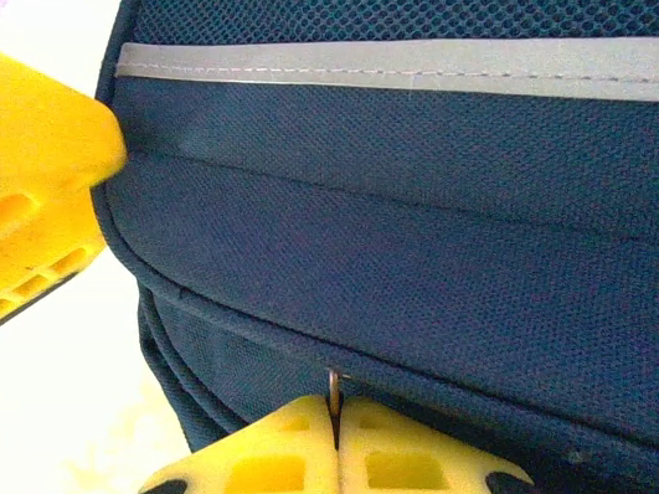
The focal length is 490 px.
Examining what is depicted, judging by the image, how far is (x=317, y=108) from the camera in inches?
3.92

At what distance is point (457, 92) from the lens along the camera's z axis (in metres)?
0.086

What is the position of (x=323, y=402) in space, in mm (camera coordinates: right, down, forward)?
(-1, 28, 88)

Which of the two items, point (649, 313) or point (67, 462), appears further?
point (67, 462)

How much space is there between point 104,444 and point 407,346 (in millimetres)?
223

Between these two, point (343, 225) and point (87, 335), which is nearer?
point (343, 225)

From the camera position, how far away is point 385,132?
9.2cm

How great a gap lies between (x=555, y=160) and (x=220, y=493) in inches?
2.71

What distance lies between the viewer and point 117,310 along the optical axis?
261mm

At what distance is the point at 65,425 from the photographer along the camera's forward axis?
26.0cm

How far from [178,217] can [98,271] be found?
0.187 meters

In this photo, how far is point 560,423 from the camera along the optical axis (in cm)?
7.3

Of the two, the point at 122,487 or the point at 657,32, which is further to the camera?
the point at 122,487

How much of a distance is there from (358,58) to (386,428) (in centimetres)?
7.0

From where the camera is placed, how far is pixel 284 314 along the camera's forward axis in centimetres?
9.6

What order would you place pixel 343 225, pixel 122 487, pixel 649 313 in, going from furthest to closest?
pixel 122 487, pixel 343 225, pixel 649 313

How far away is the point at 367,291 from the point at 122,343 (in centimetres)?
20.7

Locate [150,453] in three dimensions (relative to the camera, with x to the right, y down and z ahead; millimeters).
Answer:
(-86, 100, 234)

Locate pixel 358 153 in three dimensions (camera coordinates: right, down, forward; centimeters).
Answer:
(0.6, -1.8, 9.4)

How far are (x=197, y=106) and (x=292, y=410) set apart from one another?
75 mm

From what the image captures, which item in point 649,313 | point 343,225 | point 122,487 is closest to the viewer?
point 649,313

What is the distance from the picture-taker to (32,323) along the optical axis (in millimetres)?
286

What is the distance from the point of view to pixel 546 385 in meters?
0.074
